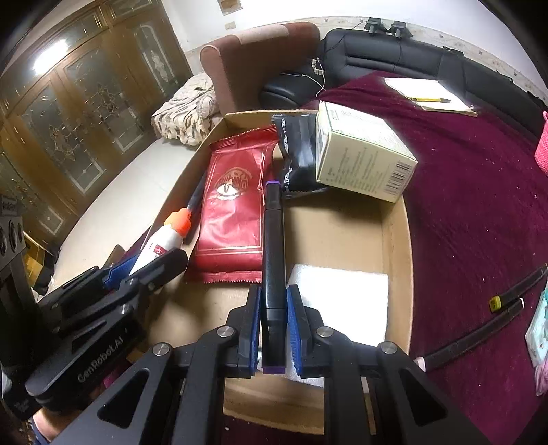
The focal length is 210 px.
(1) Is the black marker at (x=273, y=246) nearer to the camera than the red packet at (x=233, y=212), or the other way round?
Solution: black marker
(2) Range to pixel (x=226, y=126)? Report lengths in inches. A rough figure will do. Number only.
Solution: 10
(3) Which one is deeper in the image, pixel (x=147, y=155) or the cardboard box at (x=397, y=223)?
Solution: pixel (x=147, y=155)
(4) Tell me the distance from the viewpoint to pixel (x=229, y=216). Report lengths in inches. A rough figure will do. Number only.
Solution: 7
(5) closest to cam between pixel (x=133, y=344) and pixel (x=289, y=135)?
Solution: pixel (x=133, y=344)
(6) Tell me the distance from the viewpoint to pixel (x=362, y=172). Report lengths in inches. A rough figure will do. Number only.
Solution: 5
